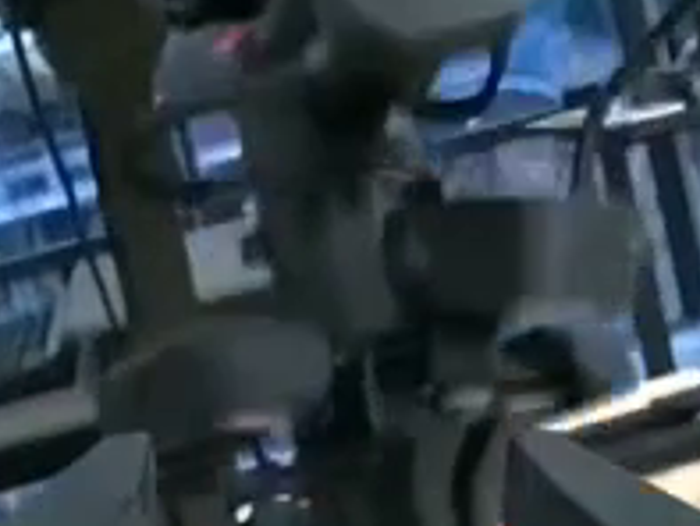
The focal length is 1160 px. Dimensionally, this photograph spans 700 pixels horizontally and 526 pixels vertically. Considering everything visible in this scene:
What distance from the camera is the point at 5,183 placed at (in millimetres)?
3526

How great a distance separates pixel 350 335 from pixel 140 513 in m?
0.255

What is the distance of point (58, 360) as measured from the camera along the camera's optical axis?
4.133 feet

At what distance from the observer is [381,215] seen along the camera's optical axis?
35.5 centimetres

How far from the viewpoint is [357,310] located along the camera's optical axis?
34.7cm

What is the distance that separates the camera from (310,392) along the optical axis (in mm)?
342

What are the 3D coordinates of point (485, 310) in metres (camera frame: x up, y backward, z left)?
(-0.014, -0.337, -0.038)

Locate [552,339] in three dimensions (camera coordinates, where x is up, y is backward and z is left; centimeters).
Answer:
(-2.3, -35.7, -6.0)

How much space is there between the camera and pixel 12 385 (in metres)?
1.244

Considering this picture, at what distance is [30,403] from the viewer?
120.8 centimetres

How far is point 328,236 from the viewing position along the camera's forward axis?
0.352 metres

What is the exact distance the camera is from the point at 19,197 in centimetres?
353.9

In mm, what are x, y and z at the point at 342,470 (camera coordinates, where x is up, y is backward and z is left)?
(-63, -348, 3)

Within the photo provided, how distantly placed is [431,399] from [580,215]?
0.232ft
